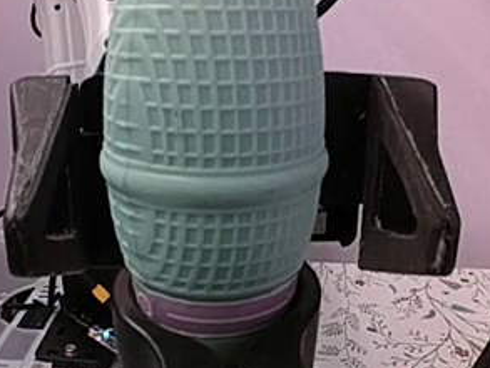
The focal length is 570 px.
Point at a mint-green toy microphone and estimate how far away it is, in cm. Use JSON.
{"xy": [216, 161], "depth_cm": 9.3}
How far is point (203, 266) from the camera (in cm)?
10.3
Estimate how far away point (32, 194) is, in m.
0.124
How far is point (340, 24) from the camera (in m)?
0.654
